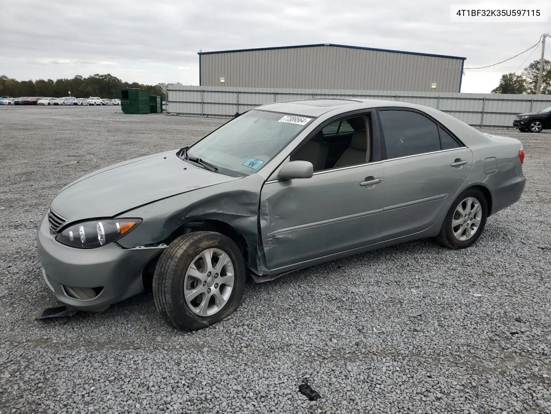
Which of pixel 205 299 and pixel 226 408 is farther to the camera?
pixel 205 299

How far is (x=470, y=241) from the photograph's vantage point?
15.4 ft

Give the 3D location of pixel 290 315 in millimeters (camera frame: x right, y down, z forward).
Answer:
(113, 823, 3307)

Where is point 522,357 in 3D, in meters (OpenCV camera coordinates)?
(1.61, 0.98, 2.83)

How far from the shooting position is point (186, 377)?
8.44ft

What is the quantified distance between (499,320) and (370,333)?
1032 millimetres

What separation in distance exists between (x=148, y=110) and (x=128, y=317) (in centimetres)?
3382

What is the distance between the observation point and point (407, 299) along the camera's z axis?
359 cm

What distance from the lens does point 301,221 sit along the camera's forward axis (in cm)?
342

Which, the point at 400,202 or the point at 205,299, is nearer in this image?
the point at 205,299

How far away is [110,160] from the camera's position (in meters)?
10.0

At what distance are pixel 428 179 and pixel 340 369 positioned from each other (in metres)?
2.20

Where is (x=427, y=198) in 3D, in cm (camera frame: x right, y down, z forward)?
(145, -8, 416)

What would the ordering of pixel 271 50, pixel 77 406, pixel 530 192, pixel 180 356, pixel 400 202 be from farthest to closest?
1. pixel 271 50
2. pixel 530 192
3. pixel 400 202
4. pixel 180 356
5. pixel 77 406

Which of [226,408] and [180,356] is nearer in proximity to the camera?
[226,408]

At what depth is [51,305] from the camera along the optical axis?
3.34m

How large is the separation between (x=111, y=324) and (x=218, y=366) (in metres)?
0.95

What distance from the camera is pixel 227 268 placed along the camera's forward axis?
316 centimetres

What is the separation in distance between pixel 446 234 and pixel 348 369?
7.75ft

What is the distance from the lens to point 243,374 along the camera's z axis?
2.61m

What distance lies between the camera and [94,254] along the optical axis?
2.81 metres

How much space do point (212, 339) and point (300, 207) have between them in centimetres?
117

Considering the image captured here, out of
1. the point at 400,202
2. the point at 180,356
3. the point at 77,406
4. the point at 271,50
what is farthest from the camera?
the point at 271,50
